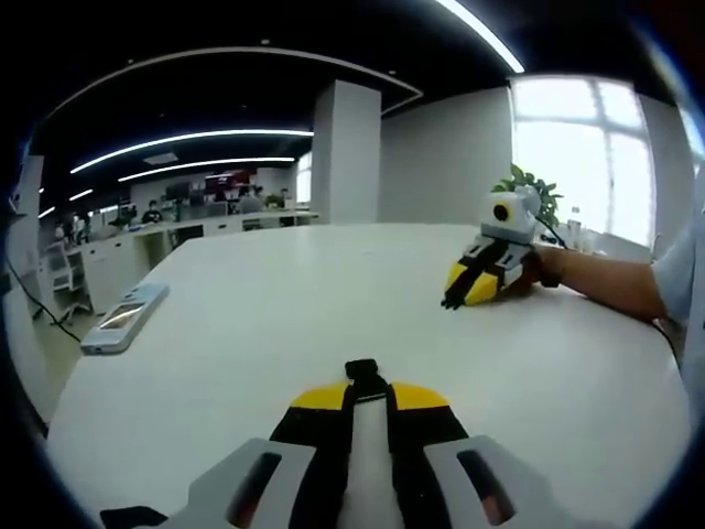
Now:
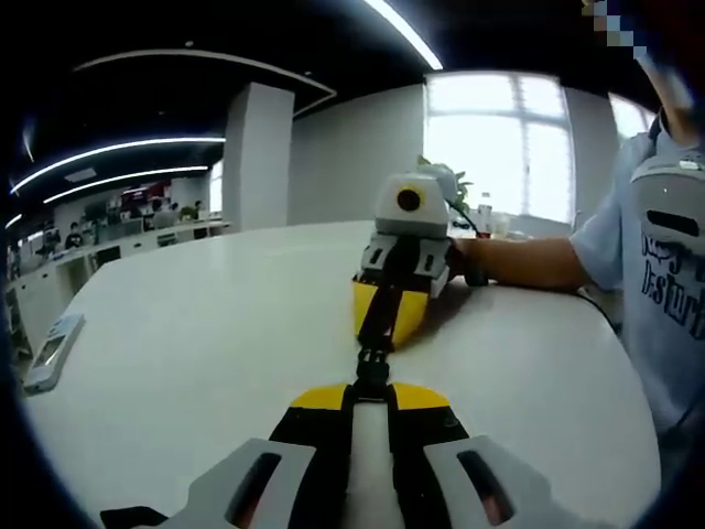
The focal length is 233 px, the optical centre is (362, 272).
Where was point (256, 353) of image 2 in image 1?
[372, 347]
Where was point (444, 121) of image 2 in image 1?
[531, 127]
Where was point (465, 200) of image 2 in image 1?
[555, 213]
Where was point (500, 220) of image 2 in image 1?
[586, 238]
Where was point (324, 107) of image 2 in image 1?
[411, 107]
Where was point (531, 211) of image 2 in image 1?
[614, 230]
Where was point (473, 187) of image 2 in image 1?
[563, 200]
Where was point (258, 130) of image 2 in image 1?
[346, 126]
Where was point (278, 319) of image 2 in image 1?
[391, 315]
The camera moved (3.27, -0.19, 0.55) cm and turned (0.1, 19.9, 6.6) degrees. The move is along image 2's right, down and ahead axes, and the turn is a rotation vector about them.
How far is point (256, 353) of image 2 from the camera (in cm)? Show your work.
Same point in image 1: (372, 347)
Lens distortion: too large to triangulate
Depth ≈ 13.9 cm
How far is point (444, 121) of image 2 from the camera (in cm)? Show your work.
Same point in image 1: (531, 127)
Lens distortion: too large to triangulate
Depth ≈ 188.5 cm
